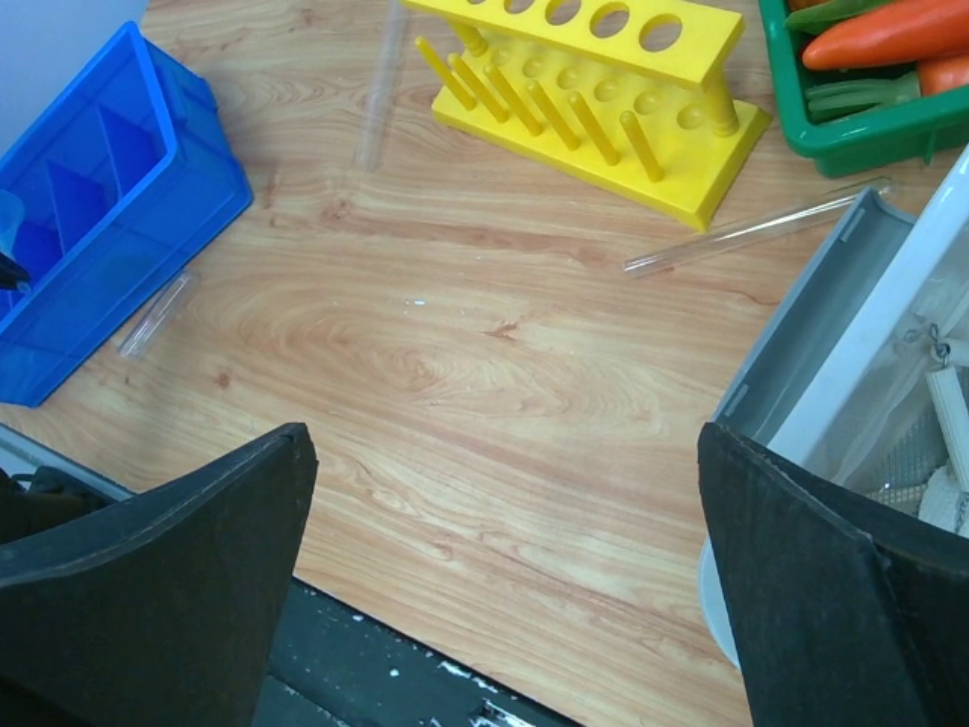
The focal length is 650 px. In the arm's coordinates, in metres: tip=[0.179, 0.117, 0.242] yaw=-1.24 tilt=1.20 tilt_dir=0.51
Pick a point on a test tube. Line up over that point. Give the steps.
Test tube: at (816, 211)
Spot straight below the gripper: (687, 501)
Offset right in the picture ≈ 0.084 m
Offset up in the picture ≈ 0.152 m
Picture right, in the arm's axes = (cos(yaw), sin(yaw)) = (cos(-1.24), sin(-1.24)) = (0.325, -0.946)
Picture up, in the arm's axes = (-sin(yaw), cos(yaw)) = (0.946, 0.325)
Move = offset right * picture right + offset up * picture up = 0.084 * (0.325, -0.946) + 0.152 * (0.946, 0.325) = (0.171, -0.030) m
Target = tip + move = (0.179, 0.117) + (0.171, -0.030) = (0.350, 0.087) m
Distance to move = sqrt(0.171^2 + (-0.030)^2) = 0.174 m
Lined up before moving (within 0.02 m)? 0.174 >= 0.02, so no
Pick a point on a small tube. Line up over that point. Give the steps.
Small tube: at (942, 379)
Spot straight below the gripper: (687, 501)
Offset right in the picture ≈ 0.117 m
Offset up in the picture ≈ 0.040 m
Picture right, in the arm's axes = (cos(yaw), sin(yaw)) = (cos(-1.24), sin(-1.24)) = (0.325, -0.946)
Picture up, in the arm's axes = (-sin(yaw), cos(yaw)) = (0.946, 0.325)
Move = offset right * picture right + offset up * picture up = 0.117 * (0.325, -0.946) + 0.040 * (0.946, 0.325) = (0.076, -0.098) m
Target = tip + move = (0.179, 0.117) + (0.076, -0.098) = (0.255, 0.019) m
Distance to move = sqrt(0.076^2 + (-0.098)^2) = 0.124 m
Lined up before moving (within 0.02 m)? 0.124 >= 0.02, so no
